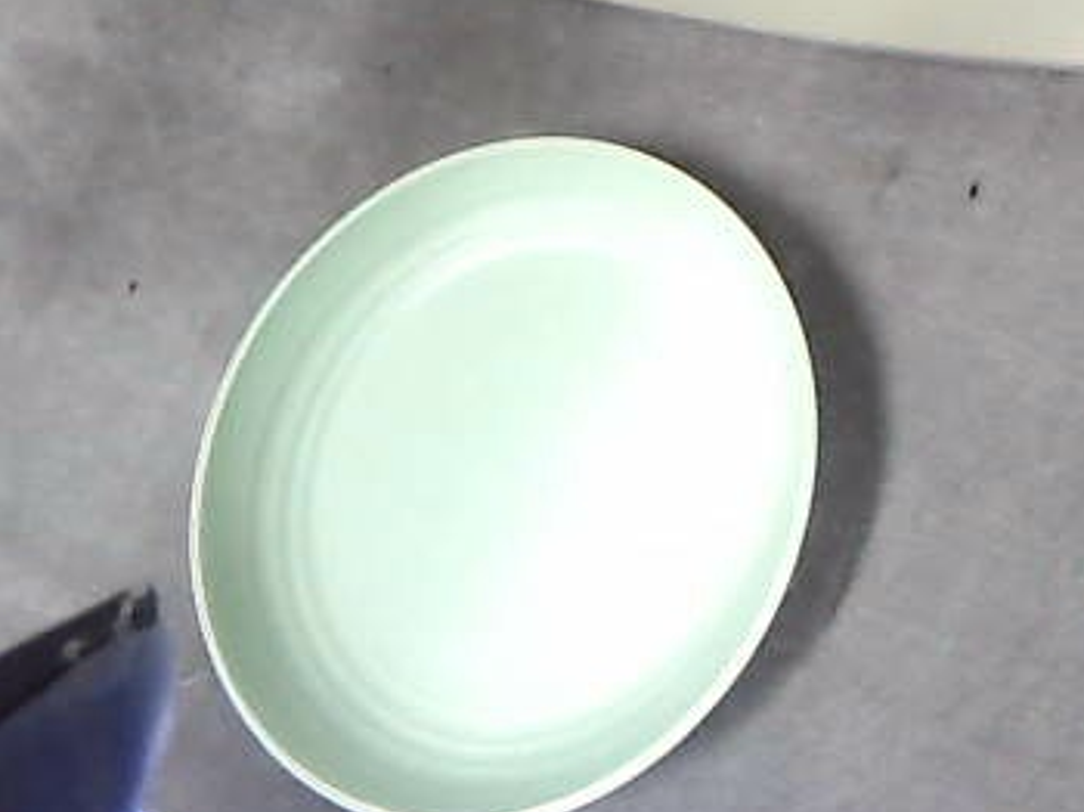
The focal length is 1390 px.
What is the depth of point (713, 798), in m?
0.363
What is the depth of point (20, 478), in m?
0.496
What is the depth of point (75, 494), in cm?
48.4
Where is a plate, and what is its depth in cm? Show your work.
Position in the image: (509, 478)
Edges: (335, 800), (676, 167)
Size in pixels = √((676 − 335)² + (800 − 167)²) = 719 px
True size ≈ 19.8 cm
Depth = focal length × true size ÷ size in pixels = 1390 × 19.8 ÷ 719 = 38.3 cm
